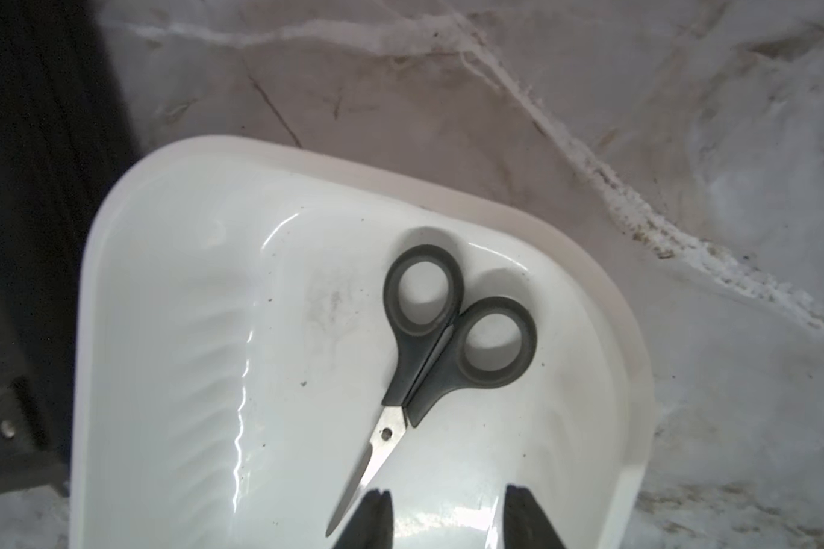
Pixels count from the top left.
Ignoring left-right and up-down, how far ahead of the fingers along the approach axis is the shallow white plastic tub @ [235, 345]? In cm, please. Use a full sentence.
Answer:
For the fingertips to be even with the shallow white plastic tub, the arm must advance 8.9 centimetres.
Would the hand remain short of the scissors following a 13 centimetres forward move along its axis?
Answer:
no
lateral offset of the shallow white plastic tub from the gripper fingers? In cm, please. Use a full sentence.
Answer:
The lateral offset of the shallow white plastic tub from the gripper fingertips is 9.9 centimetres left.
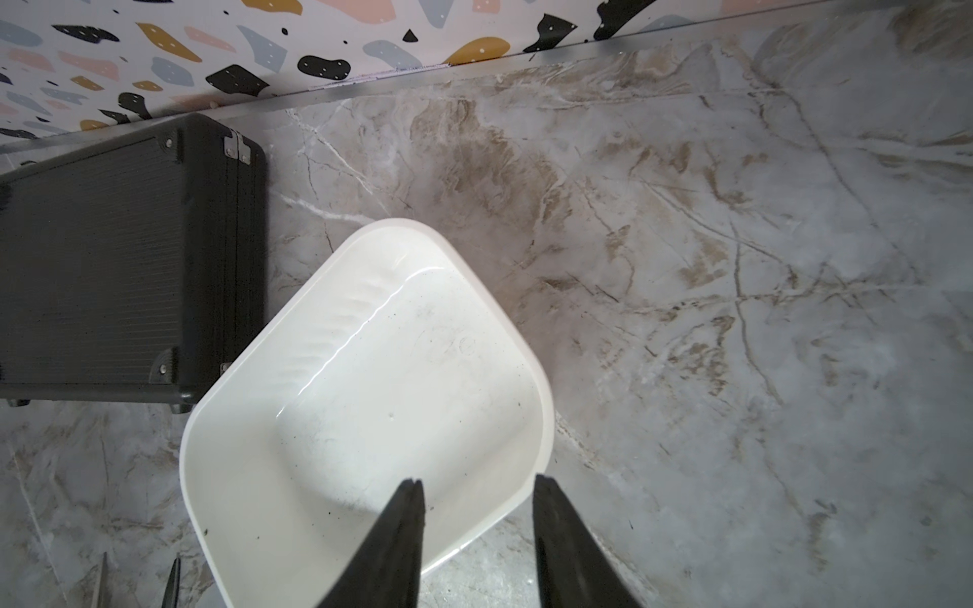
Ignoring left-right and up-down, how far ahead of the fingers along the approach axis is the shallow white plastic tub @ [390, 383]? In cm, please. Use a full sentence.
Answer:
For the fingertips to be even with the shallow white plastic tub, the arm must advance 14.6 centimetres.
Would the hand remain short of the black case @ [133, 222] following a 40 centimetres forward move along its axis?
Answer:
no
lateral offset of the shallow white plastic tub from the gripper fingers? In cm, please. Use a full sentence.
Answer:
The lateral offset of the shallow white plastic tub from the gripper fingertips is 7.0 centimetres left.
